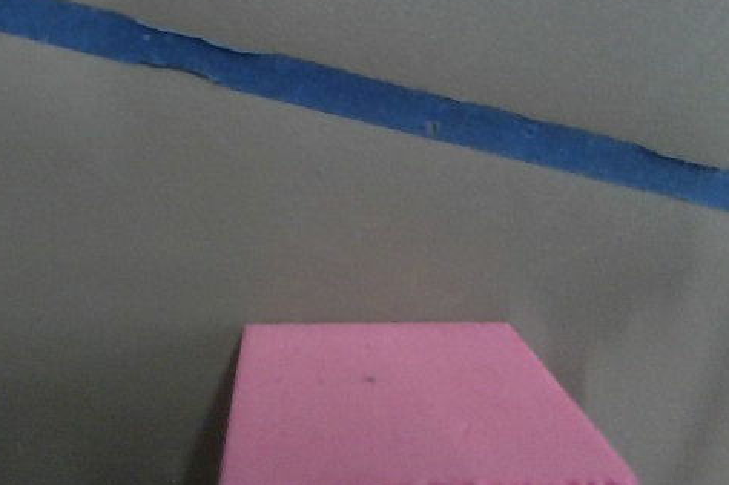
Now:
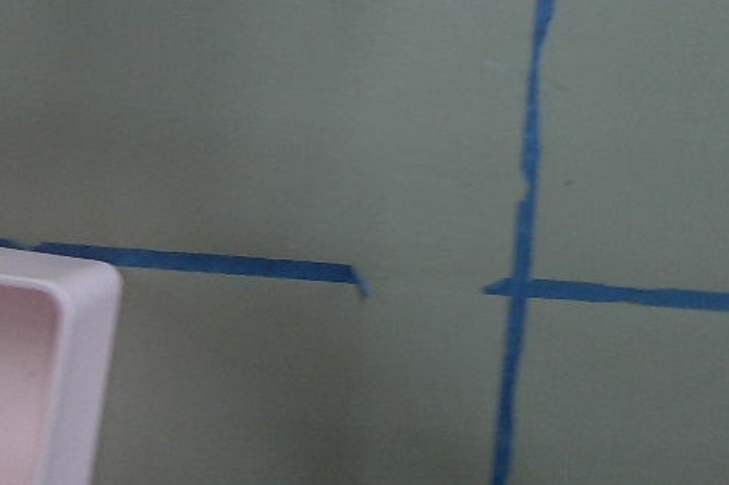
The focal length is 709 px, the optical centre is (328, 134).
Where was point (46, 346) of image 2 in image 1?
out of view
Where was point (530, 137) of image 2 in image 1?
out of view
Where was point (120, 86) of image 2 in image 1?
out of view
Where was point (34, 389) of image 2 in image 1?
out of view
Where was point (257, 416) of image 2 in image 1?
out of view
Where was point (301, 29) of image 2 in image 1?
out of view
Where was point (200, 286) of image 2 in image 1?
out of view
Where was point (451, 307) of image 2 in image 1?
out of view
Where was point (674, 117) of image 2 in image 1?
out of view
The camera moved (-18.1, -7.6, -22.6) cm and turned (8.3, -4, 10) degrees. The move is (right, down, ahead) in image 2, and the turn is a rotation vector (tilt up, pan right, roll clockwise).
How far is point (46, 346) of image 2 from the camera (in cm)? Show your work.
In image 1: out of view, so can't triangulate
Depth ≈ 38.2 cm
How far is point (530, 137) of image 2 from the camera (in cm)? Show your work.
In image 1: out of view, so can't triangulate
Depth ≈ 38.4 cm
